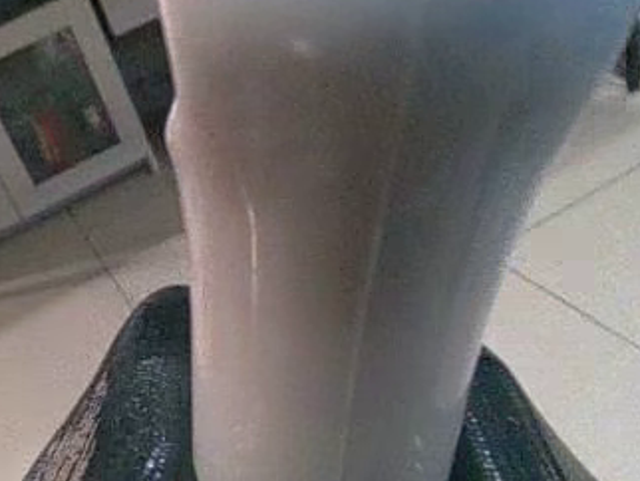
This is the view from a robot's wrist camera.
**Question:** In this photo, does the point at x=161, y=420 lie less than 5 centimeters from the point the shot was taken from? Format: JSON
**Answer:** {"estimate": false}

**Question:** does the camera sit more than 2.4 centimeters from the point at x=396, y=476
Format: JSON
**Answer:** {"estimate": true}

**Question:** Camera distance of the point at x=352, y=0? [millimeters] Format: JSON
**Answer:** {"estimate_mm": 48}

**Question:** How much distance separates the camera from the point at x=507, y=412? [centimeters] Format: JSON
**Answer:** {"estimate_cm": 7.0}

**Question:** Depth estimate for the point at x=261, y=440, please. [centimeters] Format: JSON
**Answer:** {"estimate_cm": 5.5}

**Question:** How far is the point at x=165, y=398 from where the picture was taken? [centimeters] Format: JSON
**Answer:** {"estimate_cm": 6.4}

